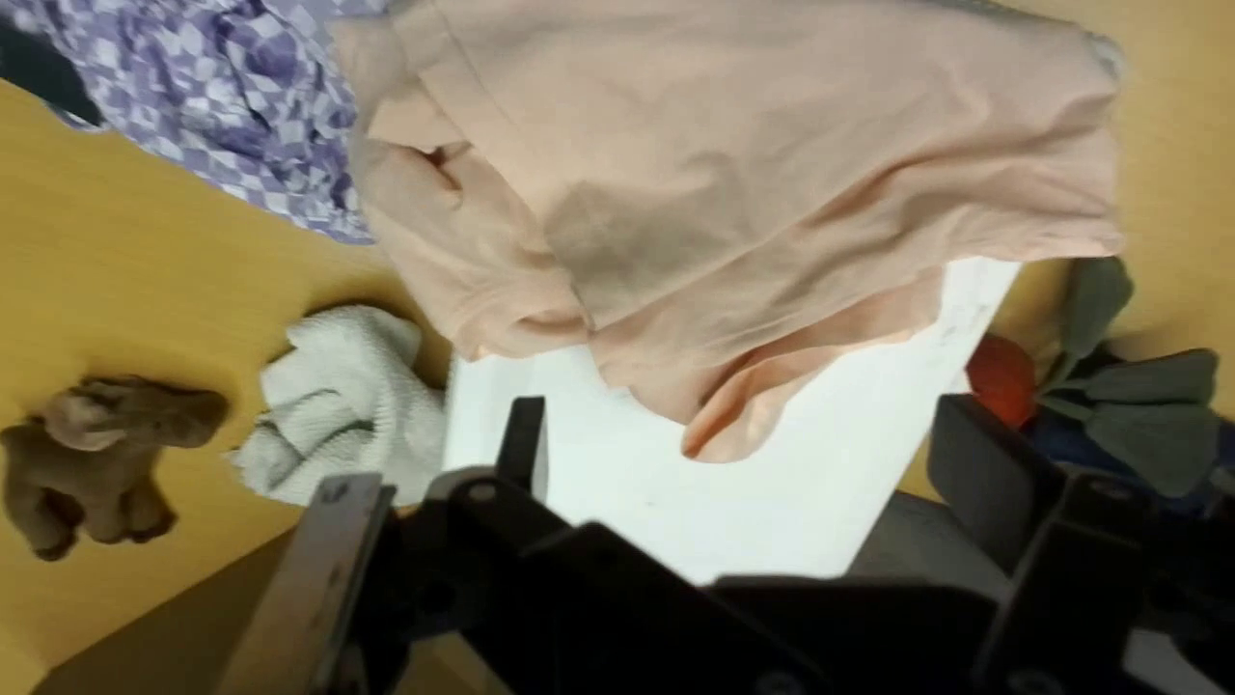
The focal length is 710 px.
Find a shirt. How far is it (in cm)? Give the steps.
Pixel: (733, 163)
Edge pixels: (371, 231), (1119, 231)
Size in the image = 1119 - 371 = 748 px
Physical size ≈ 33.1 cm
Distance from the camera = focal length · physical size / size in the image = 710 · 33.1 / 748 = 31.4 cm
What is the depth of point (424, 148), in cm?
31.0
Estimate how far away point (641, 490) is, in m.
0.42
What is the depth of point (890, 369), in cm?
37.7
